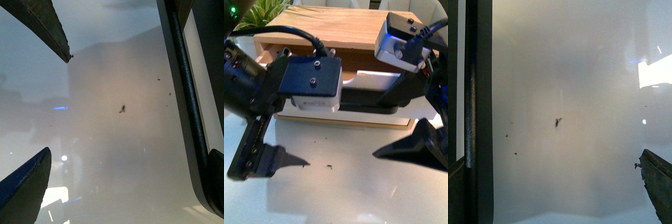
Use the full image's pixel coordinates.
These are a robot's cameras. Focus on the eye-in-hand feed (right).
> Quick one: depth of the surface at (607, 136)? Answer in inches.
9.2 inches
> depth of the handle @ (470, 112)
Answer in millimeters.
80 millimeters
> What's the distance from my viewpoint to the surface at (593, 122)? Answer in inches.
9.4 inches
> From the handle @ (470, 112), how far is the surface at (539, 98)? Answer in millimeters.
182 millimeters
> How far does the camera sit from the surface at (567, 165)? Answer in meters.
0.243 meters
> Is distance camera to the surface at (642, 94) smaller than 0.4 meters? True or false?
true
